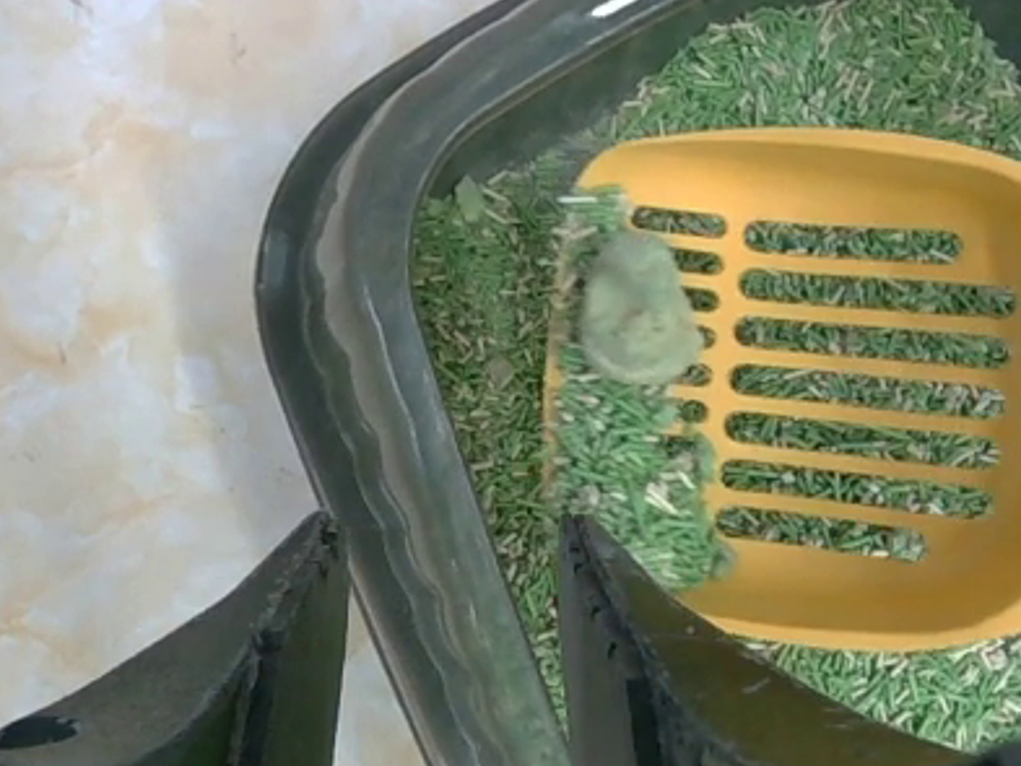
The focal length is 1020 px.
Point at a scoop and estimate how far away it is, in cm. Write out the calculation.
Position in the image: (902, 385)
Endpoints: (889, 135), (1010, 632)
Apparent size = sqrt((1010 - 889)**2 + (632 - 135)**2) = 512 px
True size ~ 10.1 cm
Depth = focal length * true size / apparent size = 1020 * 10.1 / 512 = 20.1 cm
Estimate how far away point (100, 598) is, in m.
0.297
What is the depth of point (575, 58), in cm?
19.8
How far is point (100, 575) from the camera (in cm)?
29.7
